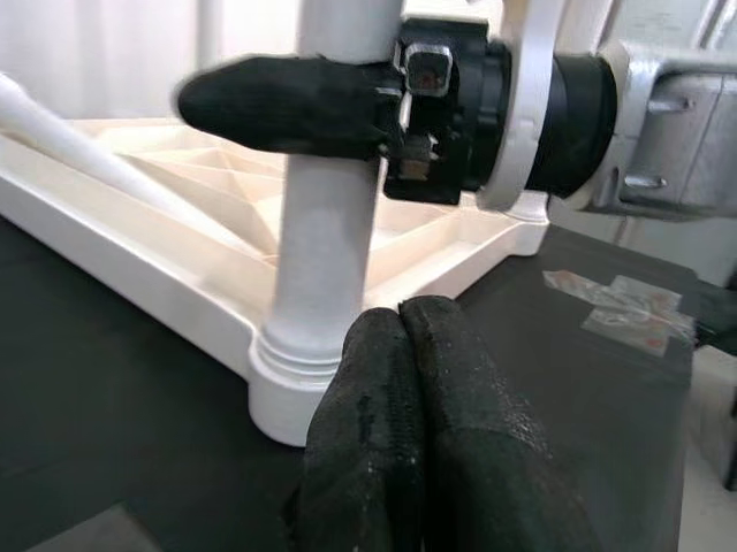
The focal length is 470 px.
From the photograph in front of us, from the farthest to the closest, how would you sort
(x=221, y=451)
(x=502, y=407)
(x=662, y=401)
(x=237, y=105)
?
1. (x=662, y=401)
2. (x=221, y=451)
3. (x=237, y=105)
4. (x=502, y=407)

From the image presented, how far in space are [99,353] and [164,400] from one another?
51 mm

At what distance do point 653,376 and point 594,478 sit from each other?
0.134 meters

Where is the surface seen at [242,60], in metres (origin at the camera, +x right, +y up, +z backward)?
(-0.040, 0.067, -0.143)

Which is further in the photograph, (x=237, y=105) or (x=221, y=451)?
(x=221, y=451)

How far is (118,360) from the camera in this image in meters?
0.235

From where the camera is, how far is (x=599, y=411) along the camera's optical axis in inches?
11.03

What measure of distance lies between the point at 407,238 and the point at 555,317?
0.139m

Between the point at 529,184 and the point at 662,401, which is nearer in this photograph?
the point at 529,184

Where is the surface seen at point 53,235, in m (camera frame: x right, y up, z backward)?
(-0.208, 0.028, -0.303)

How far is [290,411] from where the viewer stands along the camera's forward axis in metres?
0.198

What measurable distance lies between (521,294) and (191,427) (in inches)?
11.61

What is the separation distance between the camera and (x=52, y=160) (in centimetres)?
31.3

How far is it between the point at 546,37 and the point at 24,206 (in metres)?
0.337

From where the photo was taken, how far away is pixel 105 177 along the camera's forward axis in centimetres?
30.7

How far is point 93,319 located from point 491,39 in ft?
0.803

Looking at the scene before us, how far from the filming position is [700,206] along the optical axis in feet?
0.500

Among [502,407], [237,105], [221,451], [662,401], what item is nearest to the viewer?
[502,407]

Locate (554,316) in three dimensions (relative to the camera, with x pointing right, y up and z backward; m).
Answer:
(0.147, -0.032, -0.383)

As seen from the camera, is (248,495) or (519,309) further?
(519,309)

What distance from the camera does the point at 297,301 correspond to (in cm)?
19.2

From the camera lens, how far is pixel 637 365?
337 mm

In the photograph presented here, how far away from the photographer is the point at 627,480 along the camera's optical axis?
9.12 inches
